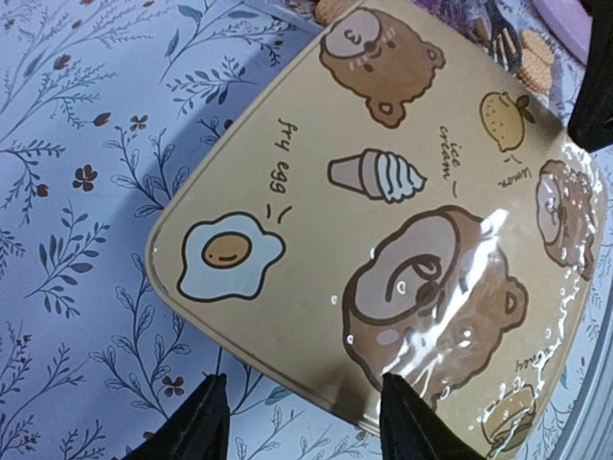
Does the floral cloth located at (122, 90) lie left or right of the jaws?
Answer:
The side of the gripper that the floral cloth located at (122, 90) is on is the left.
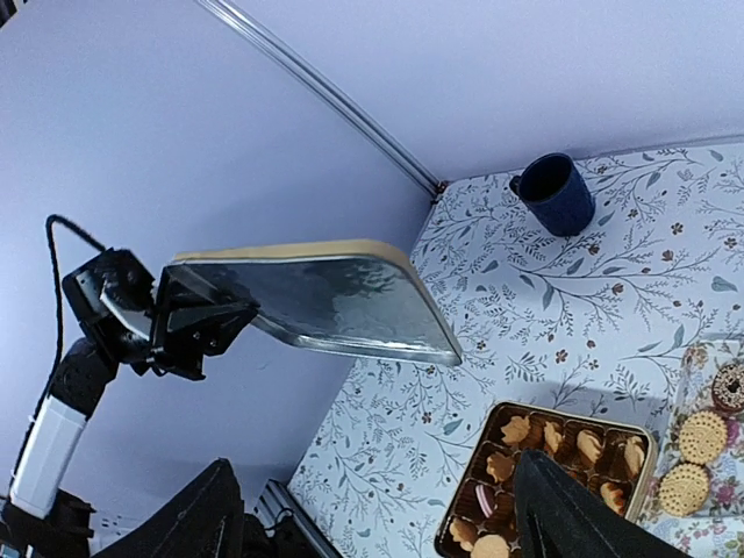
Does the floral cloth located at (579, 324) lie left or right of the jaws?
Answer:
The side of the gripper that the floral cloth located at (579, 324) is on is the right.
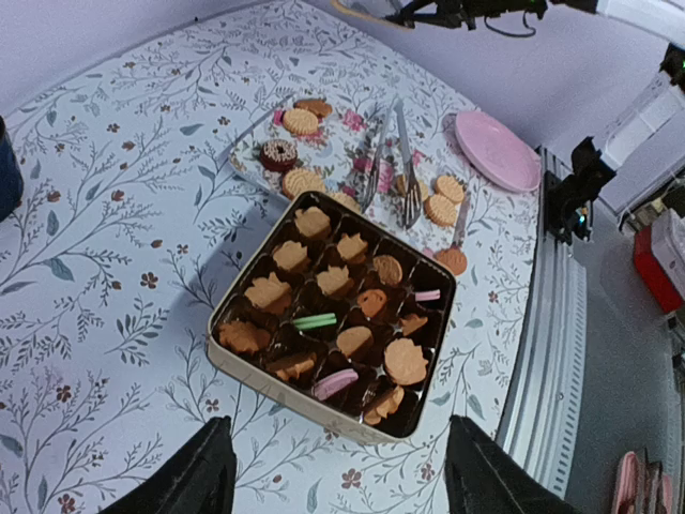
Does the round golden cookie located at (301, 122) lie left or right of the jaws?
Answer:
The side of the gripper that the round golden cookie located at (301, 122) is on is the left.
